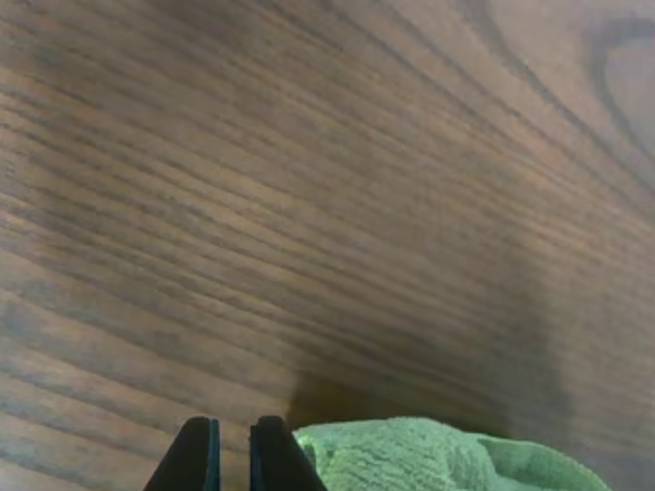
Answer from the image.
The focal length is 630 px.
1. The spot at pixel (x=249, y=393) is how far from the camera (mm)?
213 mm
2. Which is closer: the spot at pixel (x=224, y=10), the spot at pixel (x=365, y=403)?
The spot at pixel (x=224, y=10)
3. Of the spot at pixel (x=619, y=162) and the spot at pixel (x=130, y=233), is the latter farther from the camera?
No
